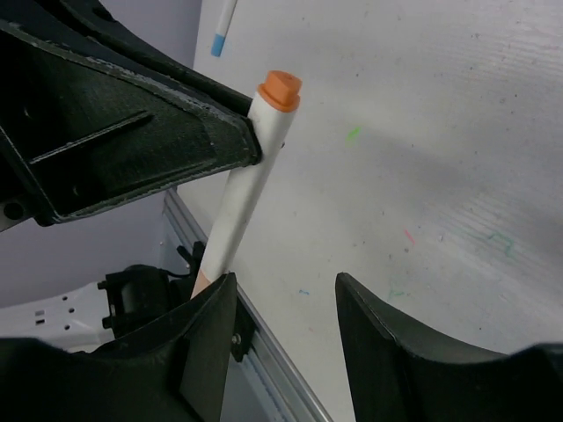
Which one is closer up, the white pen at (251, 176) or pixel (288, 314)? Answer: white pen at (251, 176)
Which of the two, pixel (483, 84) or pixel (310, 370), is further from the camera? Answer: pixel (310, 370)
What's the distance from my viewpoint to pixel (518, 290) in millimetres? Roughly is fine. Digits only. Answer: 189
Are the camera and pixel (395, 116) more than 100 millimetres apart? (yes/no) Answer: yes
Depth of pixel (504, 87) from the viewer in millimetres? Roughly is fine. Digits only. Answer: 191
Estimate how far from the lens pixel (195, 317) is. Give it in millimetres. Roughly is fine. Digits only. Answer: 94
